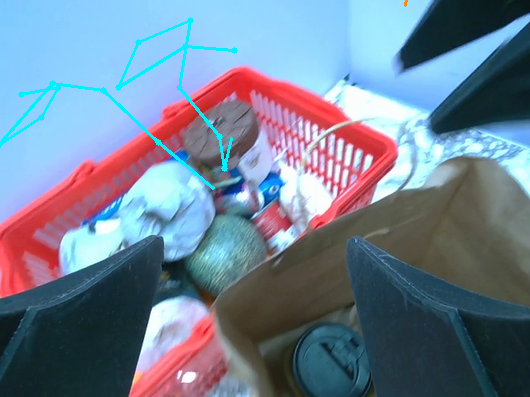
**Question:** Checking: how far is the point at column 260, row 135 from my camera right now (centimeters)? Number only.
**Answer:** 49.9

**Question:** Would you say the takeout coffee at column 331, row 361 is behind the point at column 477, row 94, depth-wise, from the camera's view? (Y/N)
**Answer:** Y.

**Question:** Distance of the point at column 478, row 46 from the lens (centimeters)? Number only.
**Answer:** 61.2

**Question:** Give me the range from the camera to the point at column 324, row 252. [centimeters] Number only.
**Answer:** 28.8

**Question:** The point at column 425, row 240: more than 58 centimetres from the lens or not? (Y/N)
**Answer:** N.

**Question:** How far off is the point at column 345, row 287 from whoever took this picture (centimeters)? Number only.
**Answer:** 39.7

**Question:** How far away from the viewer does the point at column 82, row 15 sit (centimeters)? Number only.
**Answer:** 39.0

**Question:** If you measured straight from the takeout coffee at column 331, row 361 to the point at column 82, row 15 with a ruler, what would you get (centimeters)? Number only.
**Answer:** 50.1

